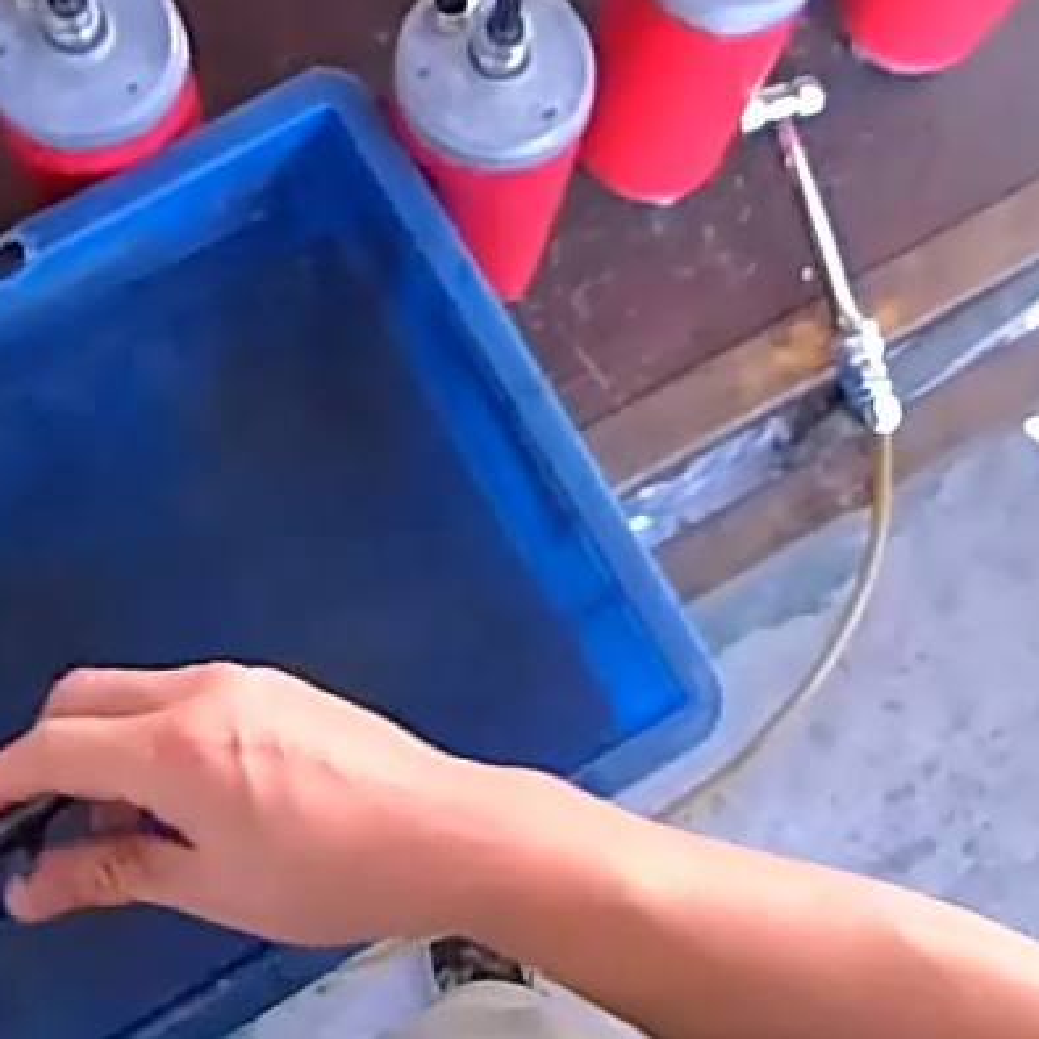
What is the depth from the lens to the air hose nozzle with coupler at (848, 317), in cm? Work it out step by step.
Edges: (783, 80), (871, 436)
Physical size across the view ≈ 17.9 cm
Apparent size = √((871 - 783)² + (436 - 80)²) = 367 px
Focal length ≈ 1500 px
Depth = focal length × physical size / apparent size = 1500 × 17.9 / 367 = 73.2 cm
